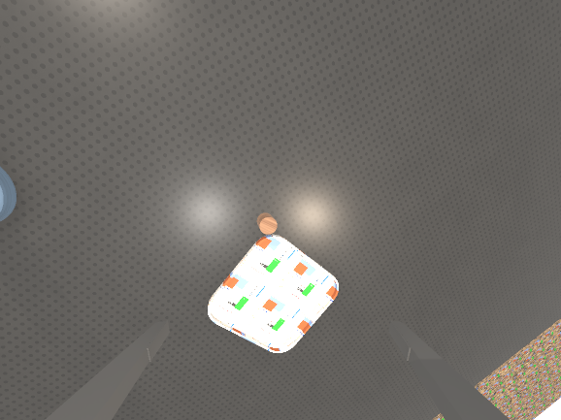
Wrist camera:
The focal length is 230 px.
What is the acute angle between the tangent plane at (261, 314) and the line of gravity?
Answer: 90 degrees
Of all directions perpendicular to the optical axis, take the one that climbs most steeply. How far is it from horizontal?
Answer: 17 degrees
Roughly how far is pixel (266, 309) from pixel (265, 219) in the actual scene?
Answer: 6.8 inches
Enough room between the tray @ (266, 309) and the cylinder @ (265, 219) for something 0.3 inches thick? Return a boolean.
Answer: true
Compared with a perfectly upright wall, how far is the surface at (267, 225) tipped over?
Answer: 90 degrees
